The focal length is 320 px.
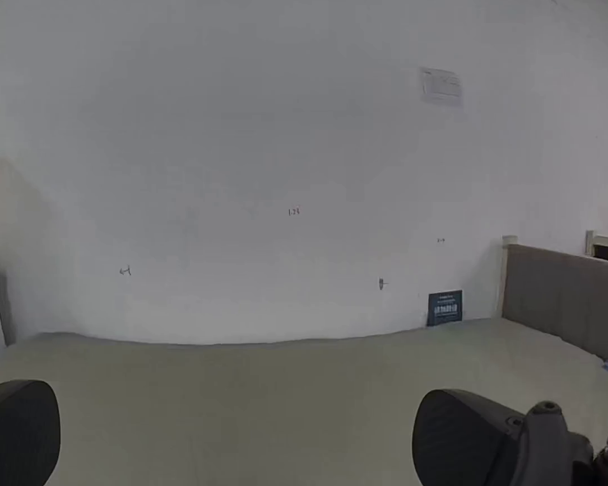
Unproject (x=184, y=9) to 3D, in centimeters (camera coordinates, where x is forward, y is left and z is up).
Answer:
(95.9, 42.2, 92.4)

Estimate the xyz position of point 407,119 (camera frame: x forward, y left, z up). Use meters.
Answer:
(1.176, -0.423, 0.480)

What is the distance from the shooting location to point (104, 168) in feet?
3.247

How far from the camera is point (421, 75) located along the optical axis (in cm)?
117.0

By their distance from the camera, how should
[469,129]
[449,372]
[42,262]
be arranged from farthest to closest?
[469,129] > [42,262] > [449,372]

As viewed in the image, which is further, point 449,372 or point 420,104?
point 420,104

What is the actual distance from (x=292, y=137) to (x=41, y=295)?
120.3cm

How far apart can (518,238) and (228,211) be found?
133.5 cm

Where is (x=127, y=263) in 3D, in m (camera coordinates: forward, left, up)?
(1.044, 0.645, -0.078)

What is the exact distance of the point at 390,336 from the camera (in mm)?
1149

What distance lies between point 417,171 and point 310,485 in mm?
1107

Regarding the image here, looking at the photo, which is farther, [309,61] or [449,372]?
[309,61]

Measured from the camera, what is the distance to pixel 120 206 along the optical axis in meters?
1.018

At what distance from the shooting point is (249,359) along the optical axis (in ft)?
3.136

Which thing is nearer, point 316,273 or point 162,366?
point 162,366

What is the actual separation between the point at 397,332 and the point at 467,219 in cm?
55.8

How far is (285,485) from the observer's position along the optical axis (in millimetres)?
452

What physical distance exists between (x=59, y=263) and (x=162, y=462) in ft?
3.100

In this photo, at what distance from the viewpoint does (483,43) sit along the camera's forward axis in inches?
47.91

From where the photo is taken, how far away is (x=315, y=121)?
111.1 centimetres

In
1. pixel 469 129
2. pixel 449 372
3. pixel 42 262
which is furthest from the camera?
pixel 469 129

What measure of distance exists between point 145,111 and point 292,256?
0.764 metres

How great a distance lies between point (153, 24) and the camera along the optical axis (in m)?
0.945
